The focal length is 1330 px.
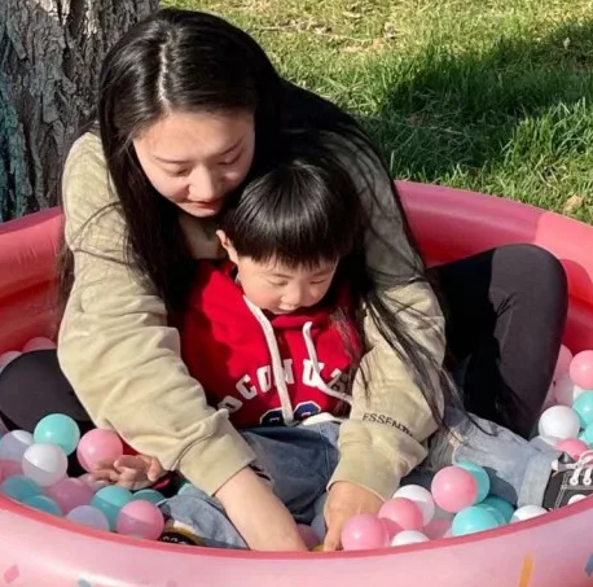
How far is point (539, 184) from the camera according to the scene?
13.4 feet

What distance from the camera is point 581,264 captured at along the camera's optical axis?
3.02 meters

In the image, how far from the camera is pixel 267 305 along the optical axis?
2.58 metres

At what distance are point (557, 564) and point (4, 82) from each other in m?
2.06

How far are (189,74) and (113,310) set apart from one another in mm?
523

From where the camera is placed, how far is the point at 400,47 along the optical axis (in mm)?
5283

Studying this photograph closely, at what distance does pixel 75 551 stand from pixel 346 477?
0.68m

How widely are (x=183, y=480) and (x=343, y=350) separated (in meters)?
0.42

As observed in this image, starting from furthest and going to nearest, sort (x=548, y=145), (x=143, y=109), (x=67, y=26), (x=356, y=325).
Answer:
1. (x=548, y=145)
2. (x=67, y=26)
3. (x=356, y=325)
4. (x=143, y=109)

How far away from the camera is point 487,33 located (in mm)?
5239

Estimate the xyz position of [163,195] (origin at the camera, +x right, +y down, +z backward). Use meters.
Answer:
(-0.24, -0.18, -2.44)

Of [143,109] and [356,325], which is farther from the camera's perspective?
[356,325]

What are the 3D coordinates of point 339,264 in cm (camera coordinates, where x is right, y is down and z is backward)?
(9, -6, -269)

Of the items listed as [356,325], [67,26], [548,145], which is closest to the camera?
[356,325]

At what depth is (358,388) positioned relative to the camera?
267 centimetres

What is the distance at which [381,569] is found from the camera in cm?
194

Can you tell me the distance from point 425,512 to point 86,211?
0.88 metres

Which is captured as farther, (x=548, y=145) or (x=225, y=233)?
(x=548, y=145)

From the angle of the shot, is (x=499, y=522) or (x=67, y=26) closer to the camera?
(x=499, y=522)

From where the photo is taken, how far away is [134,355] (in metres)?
2.52

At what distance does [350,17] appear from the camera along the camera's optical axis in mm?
5704

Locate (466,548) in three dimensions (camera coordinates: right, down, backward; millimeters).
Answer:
(255, 382, -1970)

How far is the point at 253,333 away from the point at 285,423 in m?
0.22
